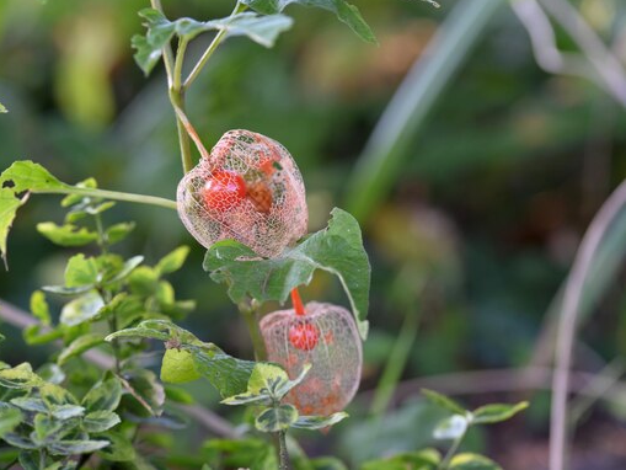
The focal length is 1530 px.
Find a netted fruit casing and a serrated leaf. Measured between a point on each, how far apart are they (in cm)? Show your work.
Netted fruit casing: at (245, 195), depth ≈ 54.5 cm
Serrated leaf: at (298, 266), depth ≈ 51.3 cm
Gap in the image plane ≈ 3.0 cm
Depth gap = 54.5 − 51.3 = 3.2 cm
Distance = √(gap in the image plane² + depth gap²) = √(3.0² + 3.2²) = 4.4 cm
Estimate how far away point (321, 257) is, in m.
0.513
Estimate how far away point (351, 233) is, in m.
0.517
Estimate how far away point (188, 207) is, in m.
0.540
